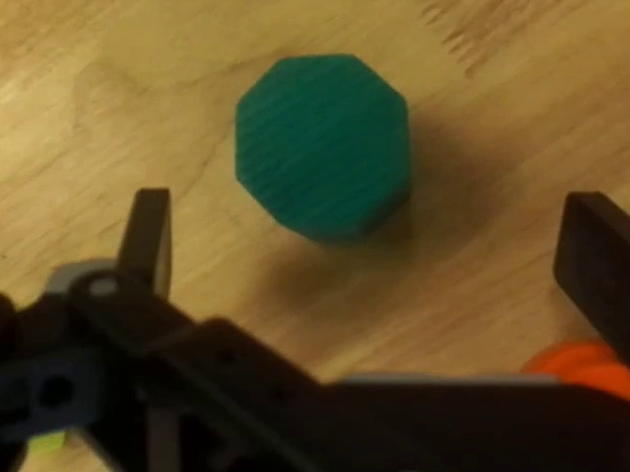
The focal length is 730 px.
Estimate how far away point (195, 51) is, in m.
0.208
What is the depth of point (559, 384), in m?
0.097
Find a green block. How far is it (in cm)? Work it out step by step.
Position in the image: (323, 146)
Endpoints: (265, 209), (386, 81)
Apparent size = sqrt((386 - 265)**2 + (209 - 81)**2) = 176 px
Physical size ~ 4.0 cm
Depth = focal length * physical size / apparent size = 730 * 4.0 / 176 = 16.6 cm
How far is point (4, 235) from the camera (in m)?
0.211
